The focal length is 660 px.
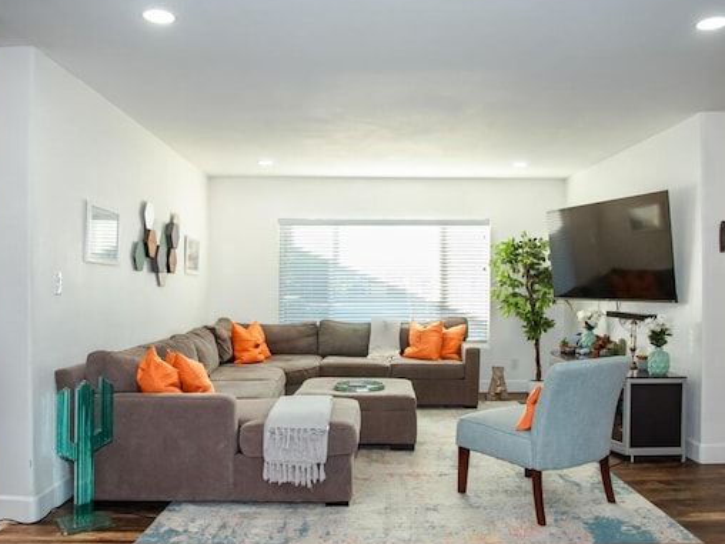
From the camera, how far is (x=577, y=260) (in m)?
6.02

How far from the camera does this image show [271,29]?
325 cm

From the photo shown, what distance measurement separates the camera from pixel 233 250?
7.76 m

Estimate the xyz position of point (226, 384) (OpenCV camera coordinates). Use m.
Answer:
(-1.07, 0.89, 5.22)

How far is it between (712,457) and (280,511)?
10.3 ft

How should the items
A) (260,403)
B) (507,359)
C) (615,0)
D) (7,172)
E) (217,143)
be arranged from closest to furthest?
1. (615,0)
2. (7,172)
3. (260,403)
4. (217,143)
5. (507,359)

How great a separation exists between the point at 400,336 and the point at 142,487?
4.04 meters

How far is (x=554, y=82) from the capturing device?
4.04m

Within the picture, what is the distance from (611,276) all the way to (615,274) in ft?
0.20

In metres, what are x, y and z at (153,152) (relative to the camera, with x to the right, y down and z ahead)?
(-1.74, -1.00, 5.57)

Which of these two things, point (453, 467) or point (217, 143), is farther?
point (217, 143)

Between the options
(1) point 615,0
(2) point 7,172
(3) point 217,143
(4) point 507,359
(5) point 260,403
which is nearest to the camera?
(1) point 615,0

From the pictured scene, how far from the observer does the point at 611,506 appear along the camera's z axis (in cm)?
376

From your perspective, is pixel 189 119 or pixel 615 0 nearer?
pixel 615 0

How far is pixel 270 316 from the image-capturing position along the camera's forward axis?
7737 millimetres

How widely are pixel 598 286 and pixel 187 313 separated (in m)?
3.97

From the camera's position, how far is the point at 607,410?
12.2 ft

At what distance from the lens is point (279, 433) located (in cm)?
367

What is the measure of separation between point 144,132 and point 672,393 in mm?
4485

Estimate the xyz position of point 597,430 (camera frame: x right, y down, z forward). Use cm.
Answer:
(132, 89, 369)

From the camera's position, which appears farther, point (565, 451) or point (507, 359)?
point (507, 359)

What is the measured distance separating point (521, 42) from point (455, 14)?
506 mm

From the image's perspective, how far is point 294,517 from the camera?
11.7 feet
